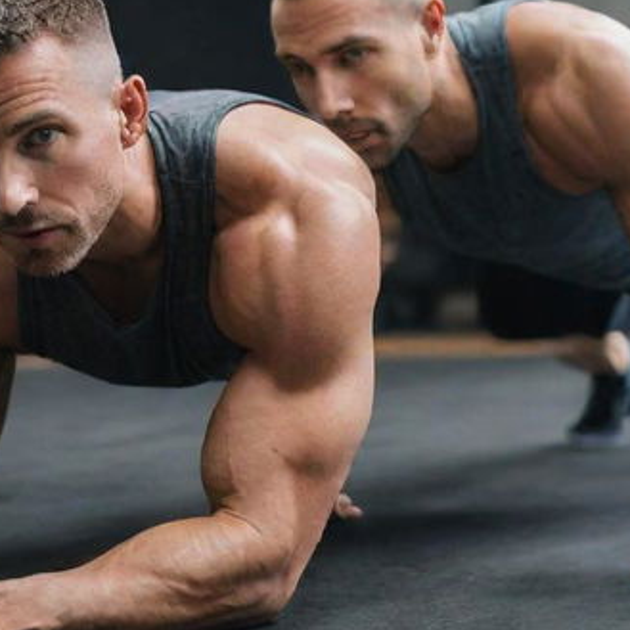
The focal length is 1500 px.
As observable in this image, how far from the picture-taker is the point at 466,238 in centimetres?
247

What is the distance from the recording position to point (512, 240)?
243cm

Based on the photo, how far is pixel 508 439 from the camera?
3366mm

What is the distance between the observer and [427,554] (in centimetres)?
216

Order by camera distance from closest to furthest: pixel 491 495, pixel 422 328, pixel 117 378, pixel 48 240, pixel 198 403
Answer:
pixel 48 240, pixel 117 378, pixel 491 495, pixel 198 403, pixel 422 328

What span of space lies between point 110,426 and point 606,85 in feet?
6.47

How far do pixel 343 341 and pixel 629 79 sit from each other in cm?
67

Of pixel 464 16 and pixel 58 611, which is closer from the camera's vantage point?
pixel 58 611

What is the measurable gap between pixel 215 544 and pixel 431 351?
4363 millimetres

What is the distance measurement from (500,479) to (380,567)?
801mm

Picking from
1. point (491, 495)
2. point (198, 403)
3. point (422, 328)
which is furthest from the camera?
point (422, 328)

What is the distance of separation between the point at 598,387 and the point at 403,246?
3.85 meters

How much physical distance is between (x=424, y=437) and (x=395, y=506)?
0.87 m

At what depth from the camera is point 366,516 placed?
248 centimetres

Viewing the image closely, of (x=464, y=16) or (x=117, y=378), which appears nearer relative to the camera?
(x=117, y=378)

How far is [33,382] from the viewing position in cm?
498

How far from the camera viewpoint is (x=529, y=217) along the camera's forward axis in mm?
2348

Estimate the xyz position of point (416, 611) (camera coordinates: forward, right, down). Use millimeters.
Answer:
(1805, 119, 349)

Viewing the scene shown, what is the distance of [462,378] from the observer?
15.8 feet

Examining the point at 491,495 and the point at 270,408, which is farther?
the point at 491,495

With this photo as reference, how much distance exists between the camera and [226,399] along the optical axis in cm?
164

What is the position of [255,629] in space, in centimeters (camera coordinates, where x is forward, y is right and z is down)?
(171, -7, 35)

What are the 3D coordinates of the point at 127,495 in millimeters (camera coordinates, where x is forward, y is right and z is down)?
(2678, -332, 318)
